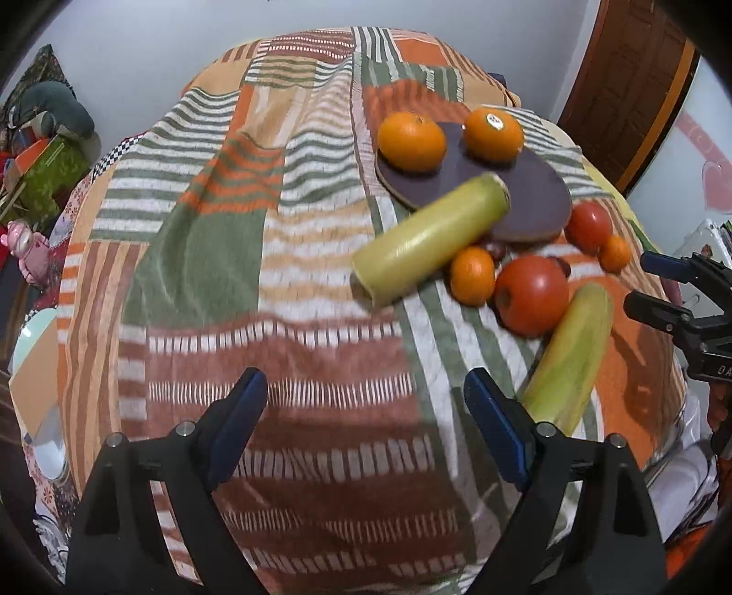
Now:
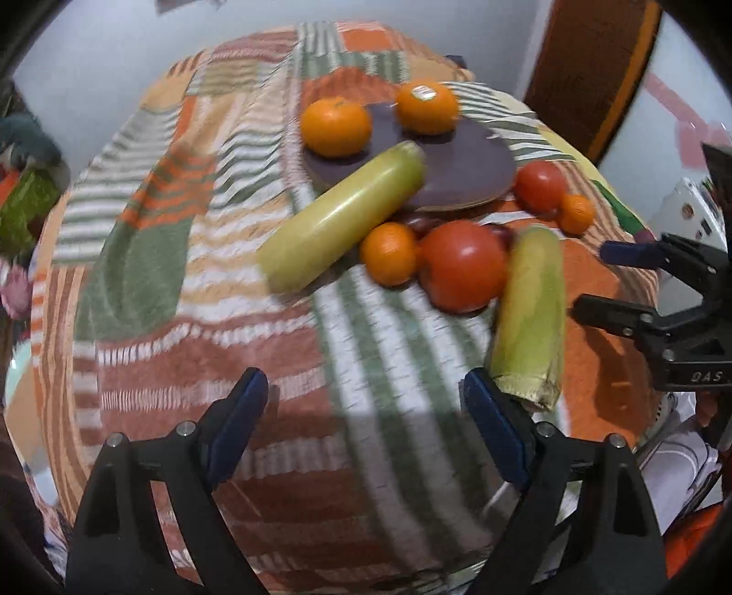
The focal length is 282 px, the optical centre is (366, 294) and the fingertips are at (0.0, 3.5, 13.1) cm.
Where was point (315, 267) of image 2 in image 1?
[409, 281]
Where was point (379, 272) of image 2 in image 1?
[464, 292]
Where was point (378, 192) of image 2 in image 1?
[469, 219]
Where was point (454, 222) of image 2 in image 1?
[530, 255]
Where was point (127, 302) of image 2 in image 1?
[188, 290]
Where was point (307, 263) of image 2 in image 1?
[404, 277]
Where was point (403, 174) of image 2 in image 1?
[491, 204]
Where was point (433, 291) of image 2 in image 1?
[506, 314]
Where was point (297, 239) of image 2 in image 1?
[395, 253]
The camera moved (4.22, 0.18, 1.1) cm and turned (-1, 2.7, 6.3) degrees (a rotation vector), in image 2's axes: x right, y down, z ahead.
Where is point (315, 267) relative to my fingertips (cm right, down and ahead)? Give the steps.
Match in image 1: (409, 281)
Lens distortion: small
Corrected for the turn = (409, 281) rotated by (1, -2.7, -6.3) degrees = (394, 272)
Parallax in x = 394 - 315 = 79 px
Pixels from centre = 394 - 366 = 28 px
Depth = (focal length × move right - pixels from centre × move ahead) / parallax = (282 × 4.22 - 28 × 1.1) / 79 = (1190.04 - 30.8) / 79 = 1159.24 / 79 = 14.7 cm
Right of the camera = (x - centre x) × depth / focal length = (315 - 366) × 14.7 / 282 = -2.7 cm
Down from the camera = (y - centre y) × depth / focal length = (267 - 294) × 14.7 / 282 = -1.4 cm
From the fingertips = (right, down, depth) - fingertips = (-2.7, -1.4, 14.7) - (0.0, 3.5, 13.1) = (-2.7, -4.9, 1.6) cm
Between the fingers? no
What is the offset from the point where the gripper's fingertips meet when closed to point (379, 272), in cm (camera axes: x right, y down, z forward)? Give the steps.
Match in image 1: (464, 292)
Lens distortion: small
Corrected for the turn = (464, 292) rotated by (1, -2.7, -6.3) degrees = (448, 277)
Parallax in x = 448 - 379 = 69 px
Pixels from centre = 448 - 366 = 82 px
Depth = (focal length × move right - pixels from centre × move ahead) / parallax = (282 × 4.22 - 82 × 1.1) / 69 = (1190.04 - 90.2) / 69 = 1099.84 / 69 = 15.9 cm
Right of the camera = (x - centre x) × depth / focal length = (379 - 366) × 15.9 / 282 = 0.7 cm
Down from the camera = (y - centre y) × depth / focal length = (272 - 294) × 15.9 / 282 = -1.2 cm
From the fingertips = (right, down, depth) - fingertips = (0.7, -1.2, 15.9) - (0.0, 3.5, 13.1) = (0.7, -4.7, 2.8) cm
Between the fingers? no
